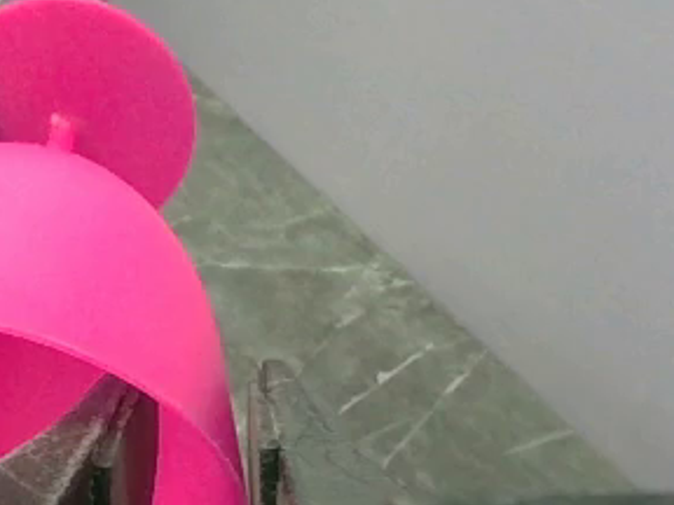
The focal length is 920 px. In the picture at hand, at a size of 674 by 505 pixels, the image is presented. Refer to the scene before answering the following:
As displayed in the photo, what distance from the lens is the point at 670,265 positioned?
607mm

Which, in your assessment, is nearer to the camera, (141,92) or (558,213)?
(141,92)

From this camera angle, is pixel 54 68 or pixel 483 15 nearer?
pixel 54 68

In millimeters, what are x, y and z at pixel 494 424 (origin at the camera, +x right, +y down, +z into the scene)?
(121, 134, 733)

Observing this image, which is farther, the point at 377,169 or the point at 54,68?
the point at 377,169

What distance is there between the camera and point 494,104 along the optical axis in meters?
0.651

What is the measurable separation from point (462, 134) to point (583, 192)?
10.3cm

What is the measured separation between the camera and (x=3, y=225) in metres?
0.135

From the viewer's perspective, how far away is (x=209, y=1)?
2.772ft

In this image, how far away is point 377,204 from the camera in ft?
2.627

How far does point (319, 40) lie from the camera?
759 millimetres

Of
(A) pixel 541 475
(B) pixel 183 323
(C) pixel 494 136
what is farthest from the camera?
(A) pixel 541 475

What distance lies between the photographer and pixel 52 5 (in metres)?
0.240

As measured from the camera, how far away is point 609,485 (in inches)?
28.28

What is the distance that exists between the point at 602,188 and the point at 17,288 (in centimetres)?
54.3

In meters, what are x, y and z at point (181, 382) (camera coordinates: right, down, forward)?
(-0.022, 0.019, 0.130)

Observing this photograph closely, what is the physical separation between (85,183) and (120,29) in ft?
0.334

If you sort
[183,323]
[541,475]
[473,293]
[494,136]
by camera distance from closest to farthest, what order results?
[183,323] → [494,136] → [541,475] → [473,293]

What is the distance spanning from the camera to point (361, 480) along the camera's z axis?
9.3 centimetres

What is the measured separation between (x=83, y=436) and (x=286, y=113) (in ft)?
2.464

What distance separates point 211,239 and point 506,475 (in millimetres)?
308

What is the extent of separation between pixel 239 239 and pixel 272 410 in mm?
687

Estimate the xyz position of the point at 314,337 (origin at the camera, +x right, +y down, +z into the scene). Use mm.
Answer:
(-19, 69, 750)
